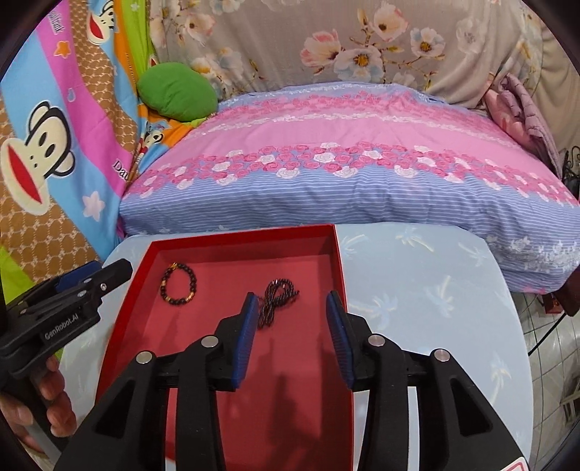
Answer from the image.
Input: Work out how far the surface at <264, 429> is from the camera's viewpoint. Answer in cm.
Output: ~14.5 centimetres
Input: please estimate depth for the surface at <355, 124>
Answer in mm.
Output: ~485 millimetres
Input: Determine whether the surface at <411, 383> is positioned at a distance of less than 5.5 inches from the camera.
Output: Yep
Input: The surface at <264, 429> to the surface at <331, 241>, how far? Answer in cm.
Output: ~20.7 centimetres
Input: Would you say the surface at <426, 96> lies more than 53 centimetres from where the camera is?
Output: Yep
